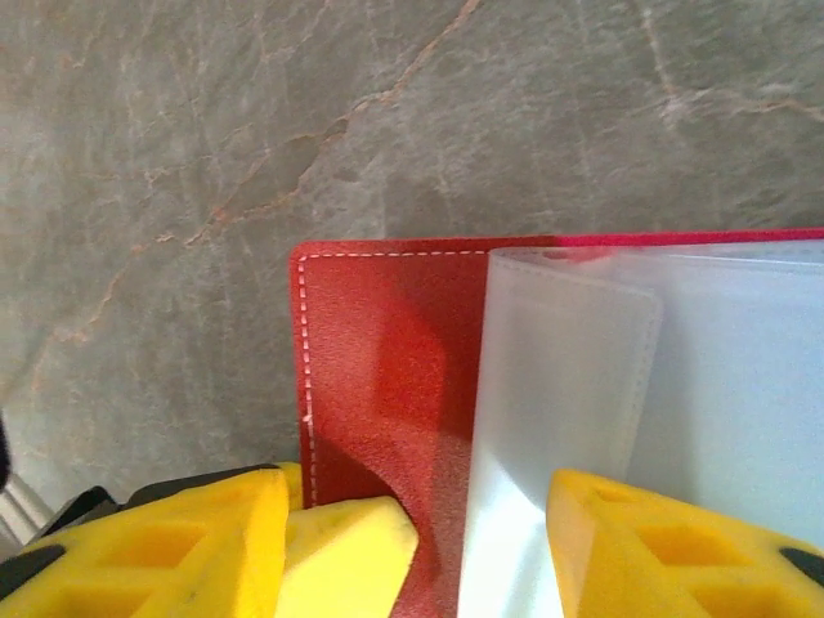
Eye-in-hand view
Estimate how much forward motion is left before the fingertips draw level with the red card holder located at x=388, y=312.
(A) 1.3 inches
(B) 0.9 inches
A
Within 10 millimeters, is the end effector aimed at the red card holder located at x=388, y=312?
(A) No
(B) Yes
A
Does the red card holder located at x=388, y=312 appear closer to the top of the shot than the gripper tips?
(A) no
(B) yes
B
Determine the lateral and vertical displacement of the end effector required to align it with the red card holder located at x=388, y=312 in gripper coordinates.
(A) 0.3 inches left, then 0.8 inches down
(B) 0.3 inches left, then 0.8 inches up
B
